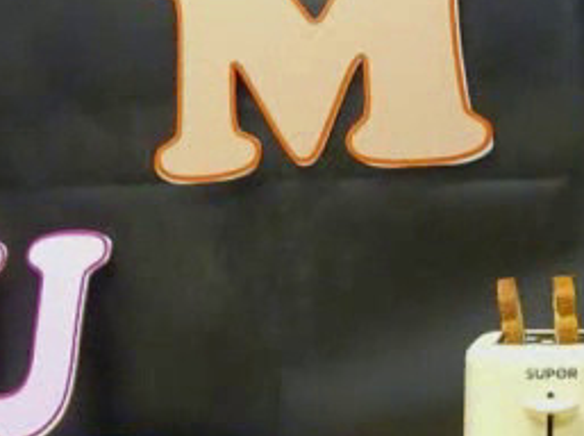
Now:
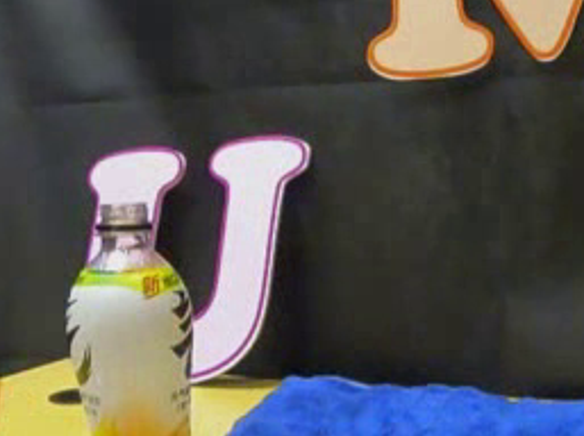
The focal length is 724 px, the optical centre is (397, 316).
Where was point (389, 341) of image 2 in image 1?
[181, 410]
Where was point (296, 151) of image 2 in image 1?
[100, 244]
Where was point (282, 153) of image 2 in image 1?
[88, 246]
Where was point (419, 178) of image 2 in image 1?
[202, 268]
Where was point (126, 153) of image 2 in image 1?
out of view
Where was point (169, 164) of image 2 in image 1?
out of view
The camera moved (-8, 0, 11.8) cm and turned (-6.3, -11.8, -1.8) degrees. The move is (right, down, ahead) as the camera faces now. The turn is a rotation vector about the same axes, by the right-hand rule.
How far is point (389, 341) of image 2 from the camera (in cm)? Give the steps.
Match in image 1: (181, 410)
Lens distortion: too large to triangulate
Depth by eye ~ 82.1 cm
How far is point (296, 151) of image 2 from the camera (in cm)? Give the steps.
Match in image 1: (100, 244)
Lens distortion: too large to triangulate
Depth by eye ~ 80.9 cm
